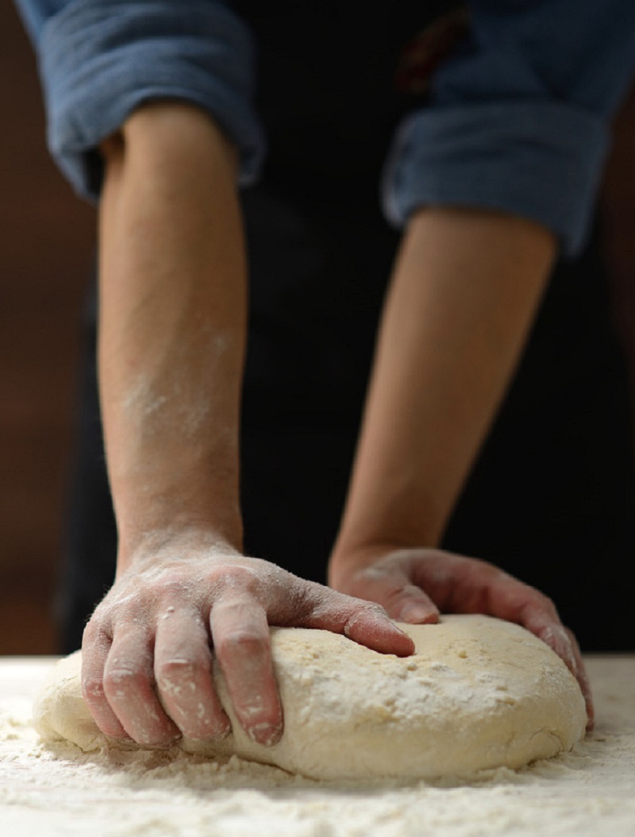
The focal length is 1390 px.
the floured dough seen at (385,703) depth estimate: 69.7 centimetres.
